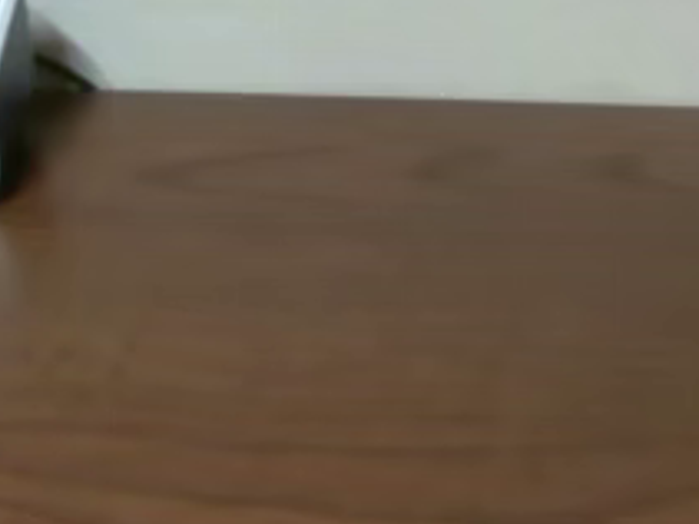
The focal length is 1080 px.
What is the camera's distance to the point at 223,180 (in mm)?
523

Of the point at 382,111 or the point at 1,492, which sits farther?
the point at 382,111

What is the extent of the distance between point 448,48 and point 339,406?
27.9 cm

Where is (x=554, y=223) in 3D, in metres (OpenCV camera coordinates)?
(0.093, -0.017, 0.486)

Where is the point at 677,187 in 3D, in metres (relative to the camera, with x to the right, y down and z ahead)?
(0.156, -0.036, 0.514)

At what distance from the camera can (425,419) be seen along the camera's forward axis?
1.213 feet

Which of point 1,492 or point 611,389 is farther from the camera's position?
point 611,389

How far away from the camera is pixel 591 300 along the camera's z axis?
0.432 meters

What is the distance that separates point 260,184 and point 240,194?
1.2 centimetres

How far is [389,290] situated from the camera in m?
0.440

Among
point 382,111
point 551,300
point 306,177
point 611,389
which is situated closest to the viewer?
point 611,389

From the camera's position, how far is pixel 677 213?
494mm

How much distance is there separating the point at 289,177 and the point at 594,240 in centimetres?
15.0

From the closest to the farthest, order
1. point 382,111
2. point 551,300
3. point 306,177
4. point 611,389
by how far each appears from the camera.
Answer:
point 611,389
point 551,300
point 306,177
point 382,111

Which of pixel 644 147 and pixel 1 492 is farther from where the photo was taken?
pixel 644 147

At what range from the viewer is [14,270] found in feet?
1.491

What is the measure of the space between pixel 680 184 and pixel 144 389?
0.280 meters

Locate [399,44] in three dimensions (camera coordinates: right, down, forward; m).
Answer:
(0.027, -0.120, 0.594)

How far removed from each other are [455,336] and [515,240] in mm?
80

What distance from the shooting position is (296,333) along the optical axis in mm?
415

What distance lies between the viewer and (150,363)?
15.69 inches

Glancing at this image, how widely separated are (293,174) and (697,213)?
19.2cm

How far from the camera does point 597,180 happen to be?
0.521 m
